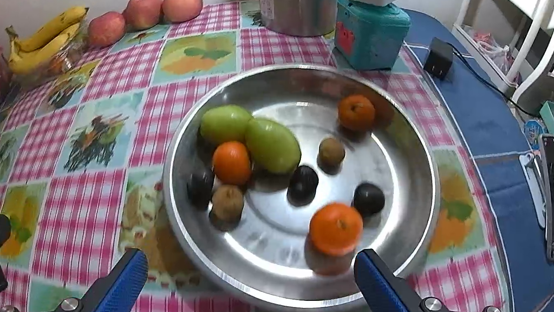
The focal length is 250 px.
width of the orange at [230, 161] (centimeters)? 3.0 centimeters
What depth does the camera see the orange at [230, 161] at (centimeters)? 19.7 centimeters
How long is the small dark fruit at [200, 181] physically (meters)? 0.031 meters
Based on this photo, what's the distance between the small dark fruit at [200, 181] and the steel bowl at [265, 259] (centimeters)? 7.9 centimeters
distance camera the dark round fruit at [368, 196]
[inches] 7.2 inches
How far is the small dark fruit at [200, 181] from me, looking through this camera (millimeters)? 198 millimeters
